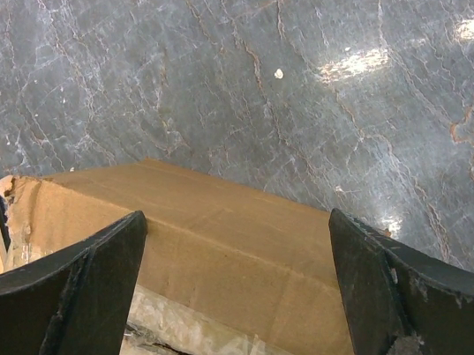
Question: Does the gripper have to shift right to be in line with the tape at pixel (194,331), which stays put? Return a boolean.
Answer: False

Question: In camera-relative terms, what left/right, up/down and forward/back movement carries the tape at pixel (194,331) to the position of the express box at pixel (220,254)?
Answer: Right: 0.4 inches, then up: 1.4 inches, then back: 0.2 inches.

